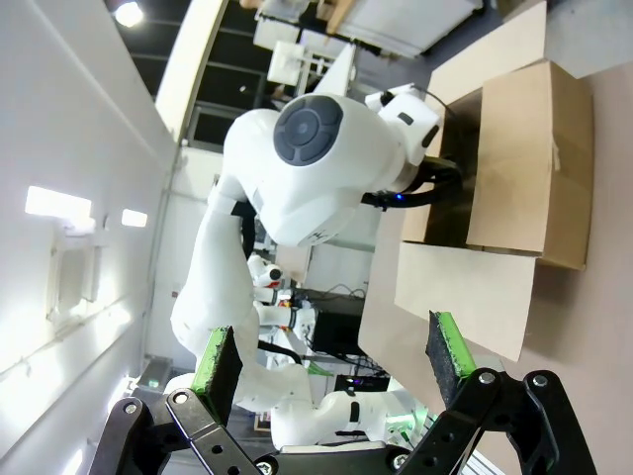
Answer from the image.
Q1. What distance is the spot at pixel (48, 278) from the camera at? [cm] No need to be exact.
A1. 213 centimetres

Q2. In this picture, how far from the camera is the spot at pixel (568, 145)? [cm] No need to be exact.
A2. 35 centimetres

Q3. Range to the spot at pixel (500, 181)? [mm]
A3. 412 millimetres

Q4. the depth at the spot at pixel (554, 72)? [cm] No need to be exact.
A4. 34 centimetres

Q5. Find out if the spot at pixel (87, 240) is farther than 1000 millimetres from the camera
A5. yes

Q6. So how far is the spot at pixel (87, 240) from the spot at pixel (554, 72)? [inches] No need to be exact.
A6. 136 inches

